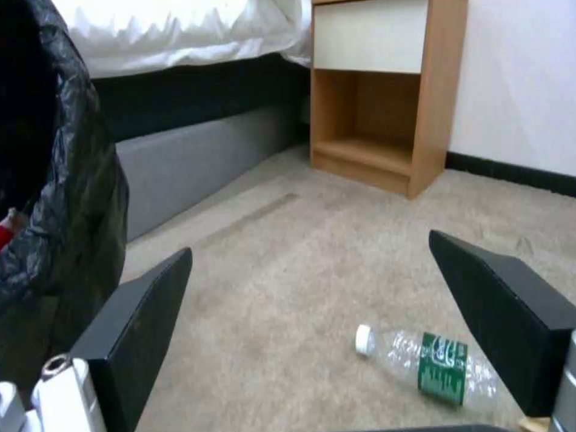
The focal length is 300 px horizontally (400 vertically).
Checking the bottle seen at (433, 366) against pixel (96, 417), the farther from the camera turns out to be the bottle seen at (433, 366).
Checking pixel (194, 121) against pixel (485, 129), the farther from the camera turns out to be pixel (485, 129).
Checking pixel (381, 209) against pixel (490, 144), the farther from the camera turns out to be pixel (490, 144).
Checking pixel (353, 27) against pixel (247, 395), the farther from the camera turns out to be pixel (353, 27).
